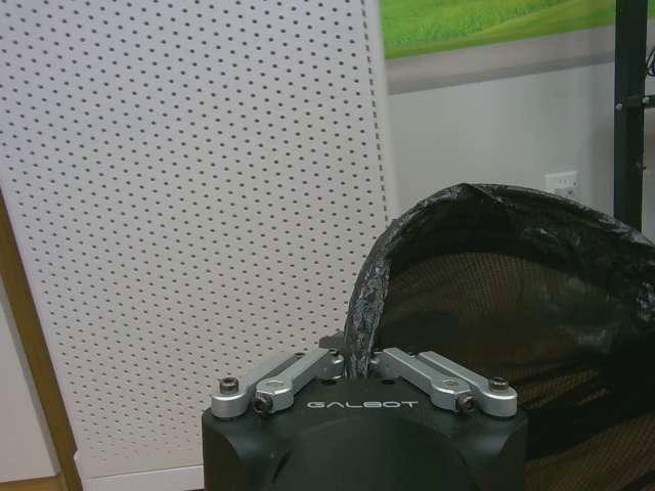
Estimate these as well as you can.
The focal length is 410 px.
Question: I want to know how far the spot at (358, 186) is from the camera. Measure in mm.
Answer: Roughly 544 millimetres.

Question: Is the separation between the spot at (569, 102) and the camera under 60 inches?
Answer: Yes.

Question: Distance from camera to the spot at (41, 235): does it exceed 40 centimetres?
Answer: Yes.

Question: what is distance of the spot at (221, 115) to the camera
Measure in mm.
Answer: Roughly 525 millimetres.

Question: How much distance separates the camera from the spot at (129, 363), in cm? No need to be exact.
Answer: Roughly 60 centimetres.

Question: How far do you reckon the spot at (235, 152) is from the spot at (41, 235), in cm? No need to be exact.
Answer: Roughly 30 centimetres.

